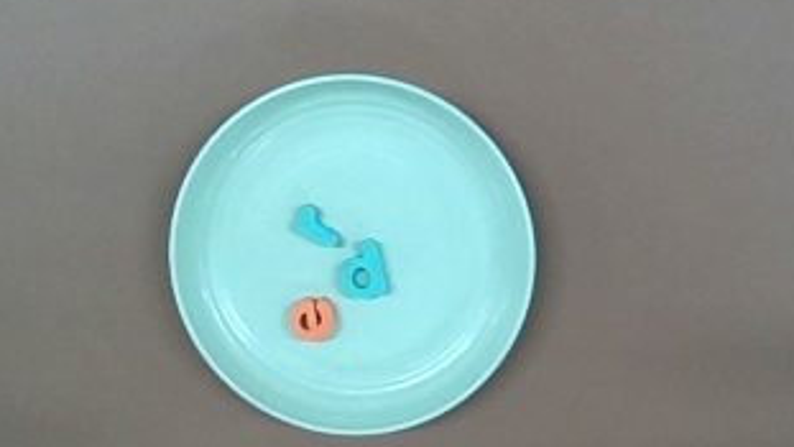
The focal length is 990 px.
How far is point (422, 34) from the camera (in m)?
0.537
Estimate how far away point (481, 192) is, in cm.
54.3
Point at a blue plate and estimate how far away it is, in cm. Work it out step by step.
Location: (419, 200)
Edge pixels: (169, 254), (534, 254)
Apparent size = 534 - 169 = 365 px
Physical size ~ 19.9 cm
Depth = focal length * physical size / apparent size = 990 * 19.9 / 365 = 54.0 cm
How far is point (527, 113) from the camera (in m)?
0.545
